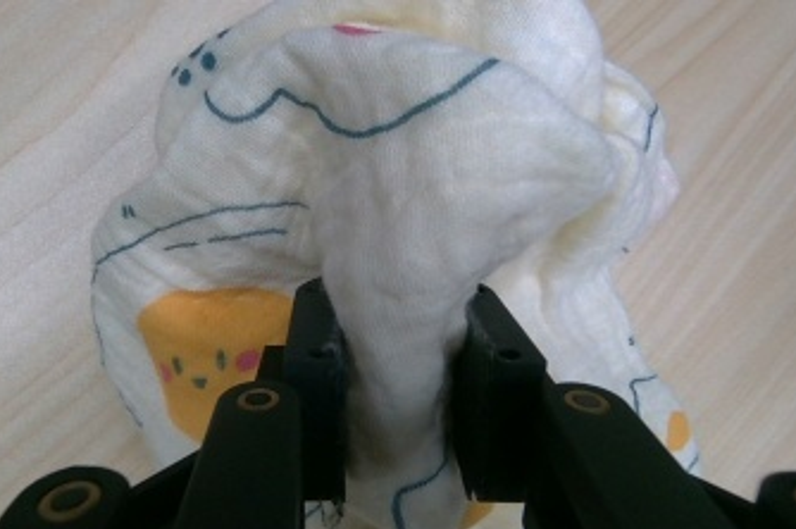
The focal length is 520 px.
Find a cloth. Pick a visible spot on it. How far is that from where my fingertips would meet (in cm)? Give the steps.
Where the fingertips would meet: at (389, 320), depth ≈ 11.4 cm
Cloth: at (411, 144), depth ≈ 7.7 cm
Forward = object depth − fingertip depth = 7.7 − 11.4 = -3.7 cm
Right of the fingertips ≈ 0.0 cm
Down from the fingertips ≈ -2.9 cm
Distance = √(forward² + right² + down²) = √((-3.7)² + 0.0² + (-2.9)²) = 4.7 cm
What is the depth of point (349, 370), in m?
0.086
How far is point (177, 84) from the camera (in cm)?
11.2
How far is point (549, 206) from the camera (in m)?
0.086
